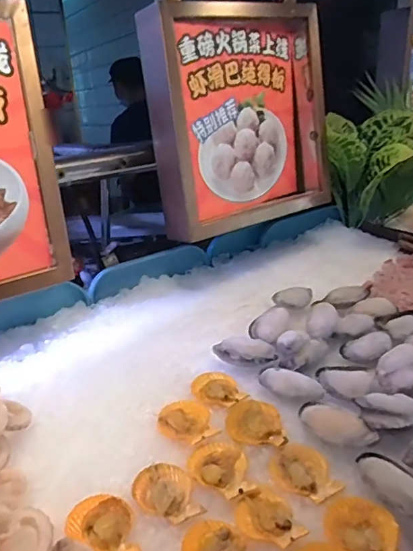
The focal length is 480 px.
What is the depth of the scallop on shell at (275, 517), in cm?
47.3
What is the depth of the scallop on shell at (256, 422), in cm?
57.4
